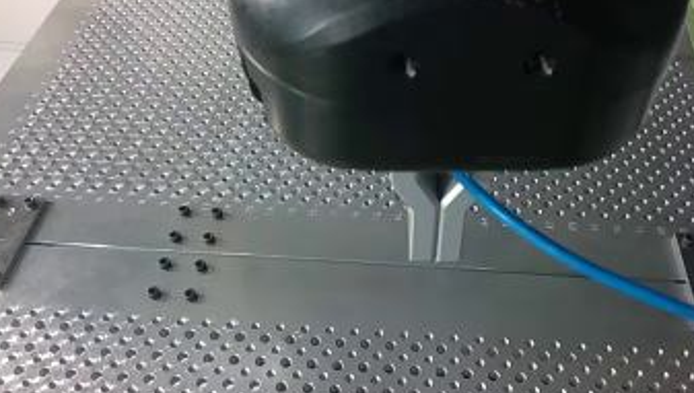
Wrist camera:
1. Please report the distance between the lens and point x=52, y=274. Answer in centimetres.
In this image, the depth of point x=52, y=274 is roughly 54.5 cm.
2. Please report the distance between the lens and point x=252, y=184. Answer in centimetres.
In this image, the depth of point x=252, y=184 is roughly 61.1 cm.
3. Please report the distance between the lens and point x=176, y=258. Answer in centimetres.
In this image, the depth of point x=176, y=258 is roughly 55.3 cm.
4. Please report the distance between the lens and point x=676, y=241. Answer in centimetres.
In this image, the depth of point x=676, y=241 is roughly 54.0 cm.
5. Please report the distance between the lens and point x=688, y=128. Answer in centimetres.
In this image, the depth of point x=688, y=128 is roughly 64.4 cm.
